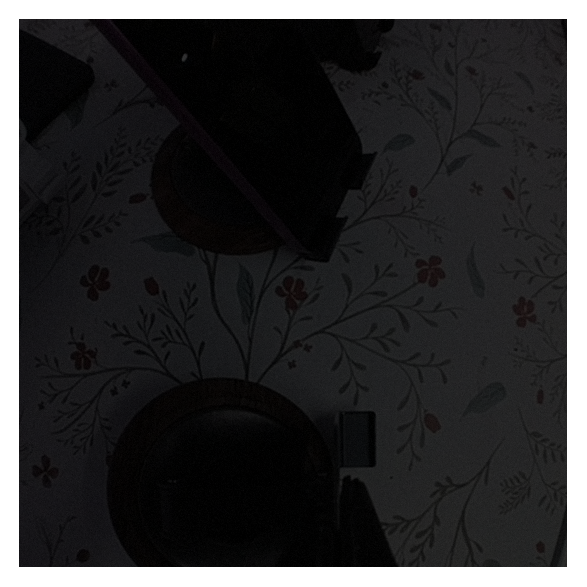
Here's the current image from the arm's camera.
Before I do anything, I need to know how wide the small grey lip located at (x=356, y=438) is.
0.017 m
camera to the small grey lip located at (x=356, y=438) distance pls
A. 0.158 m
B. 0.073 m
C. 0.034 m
A. 0.158 m
